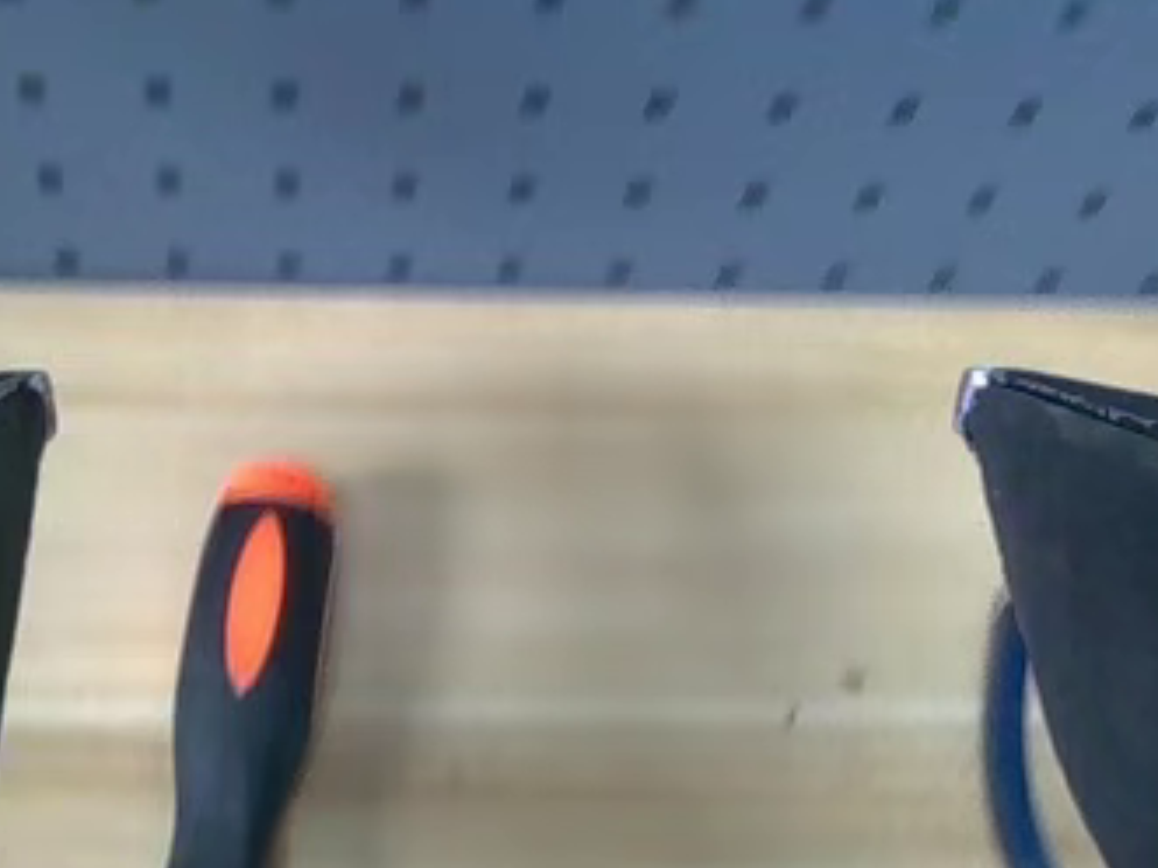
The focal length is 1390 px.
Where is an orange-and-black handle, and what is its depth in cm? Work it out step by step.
Location: (246, 694)
Edges: (177, 709), (308, 728)
Size in the image = √((308 − 177)² + (728 − 709)²) = 132 px
Physical size ≈ 2.3 cm
Depth = focal length × physical size ÷ size in the image = 1390 × 2.3 ÷ 132 = 24.2 cm
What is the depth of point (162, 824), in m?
0.24
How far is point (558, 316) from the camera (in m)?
0.30
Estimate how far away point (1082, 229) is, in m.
0.32
